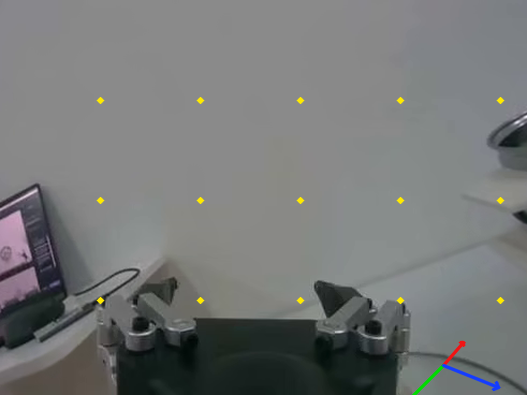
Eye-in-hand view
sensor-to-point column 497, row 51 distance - 577 millimetres.
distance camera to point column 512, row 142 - 374 millimetres.
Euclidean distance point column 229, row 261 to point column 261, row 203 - 125 millimetres.
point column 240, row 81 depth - 613 millimetres.
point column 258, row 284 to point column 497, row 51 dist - 538 millimetres.
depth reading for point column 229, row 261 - 655 millimetres.
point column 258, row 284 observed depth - 655 millimetres.
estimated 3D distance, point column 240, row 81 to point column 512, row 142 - 401 millimetres.
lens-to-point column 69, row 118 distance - 648 millimetres.
